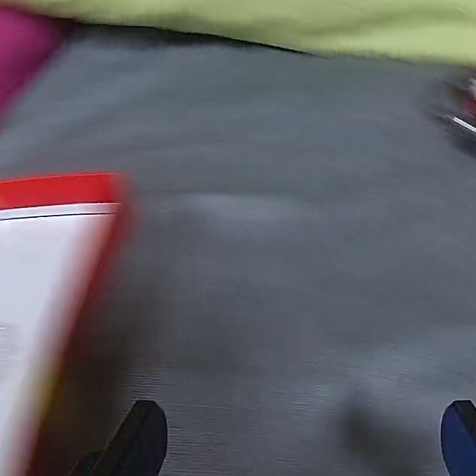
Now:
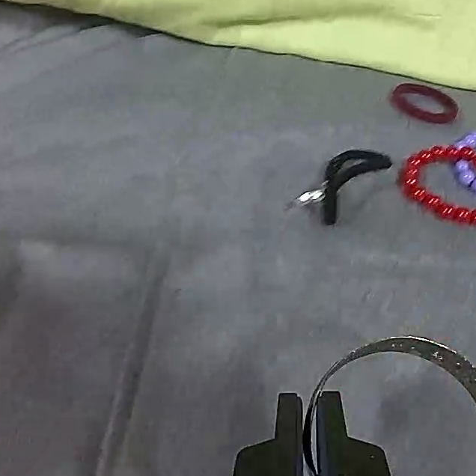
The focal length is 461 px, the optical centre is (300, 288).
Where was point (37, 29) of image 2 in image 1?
[144, 48]
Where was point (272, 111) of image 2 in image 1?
[377, 94]
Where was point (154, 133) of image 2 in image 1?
[286, 116]
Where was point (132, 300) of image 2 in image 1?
[307, 226]
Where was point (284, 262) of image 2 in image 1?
[418, 193]
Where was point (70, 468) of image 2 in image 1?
[278, 348]
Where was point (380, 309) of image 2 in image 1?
out of view
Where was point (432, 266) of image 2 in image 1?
out of view
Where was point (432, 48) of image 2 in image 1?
out of view
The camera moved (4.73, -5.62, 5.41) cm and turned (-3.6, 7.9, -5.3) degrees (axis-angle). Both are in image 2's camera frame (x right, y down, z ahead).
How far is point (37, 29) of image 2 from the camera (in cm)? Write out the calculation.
Match in image 1: (144, 48)
Lens distortion: too large to triangulate
Depth by eye ≈ 31.3 cm
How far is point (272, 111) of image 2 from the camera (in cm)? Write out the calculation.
Match in image 1: (377, 94)
Lens distortion: too large to triangulate
Depth by eye ≈ 28.2 cm
